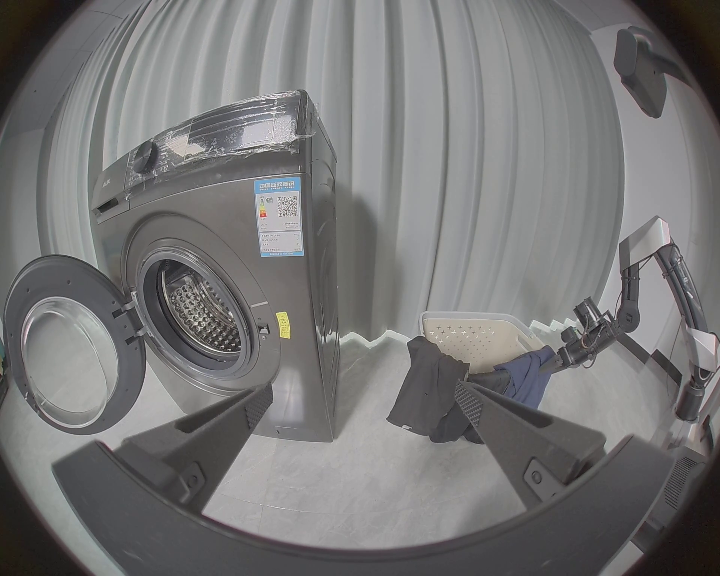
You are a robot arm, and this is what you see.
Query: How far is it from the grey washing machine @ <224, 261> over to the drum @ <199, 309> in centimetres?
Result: 48.6
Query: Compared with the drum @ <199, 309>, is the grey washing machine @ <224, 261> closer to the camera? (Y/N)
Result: Y.
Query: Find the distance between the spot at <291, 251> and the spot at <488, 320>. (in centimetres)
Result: 67.7
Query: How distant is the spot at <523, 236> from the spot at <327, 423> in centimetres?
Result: 118.0
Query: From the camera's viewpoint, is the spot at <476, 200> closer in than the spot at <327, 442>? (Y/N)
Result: N.
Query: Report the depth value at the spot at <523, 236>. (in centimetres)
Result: 80.6
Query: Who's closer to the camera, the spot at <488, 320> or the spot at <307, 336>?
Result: spot at <307, 336>
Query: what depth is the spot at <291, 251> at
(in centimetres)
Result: 27.1
